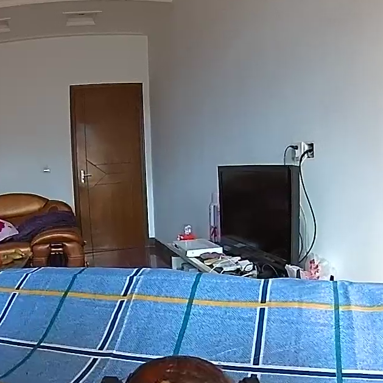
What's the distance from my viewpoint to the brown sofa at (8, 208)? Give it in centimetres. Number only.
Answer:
363
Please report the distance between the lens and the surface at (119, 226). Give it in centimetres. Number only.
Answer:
456
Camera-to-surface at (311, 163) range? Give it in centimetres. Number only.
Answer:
171
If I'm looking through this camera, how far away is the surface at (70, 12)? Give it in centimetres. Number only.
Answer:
362
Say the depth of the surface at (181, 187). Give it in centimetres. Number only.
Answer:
360
